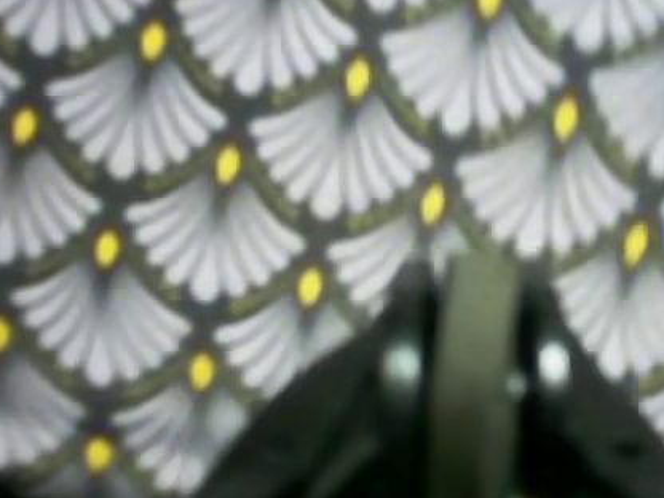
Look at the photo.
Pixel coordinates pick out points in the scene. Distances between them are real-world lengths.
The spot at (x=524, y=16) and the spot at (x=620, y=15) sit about 1.7 cm from each other.
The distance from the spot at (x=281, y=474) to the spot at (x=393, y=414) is 2.0 cm.
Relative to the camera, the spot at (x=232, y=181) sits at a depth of 17.0 cm.
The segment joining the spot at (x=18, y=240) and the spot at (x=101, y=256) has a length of 1.6 cm.
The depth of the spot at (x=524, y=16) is 16.3 cm.
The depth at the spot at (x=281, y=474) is 7.9 cm.
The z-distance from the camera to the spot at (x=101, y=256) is 17.3 cm.
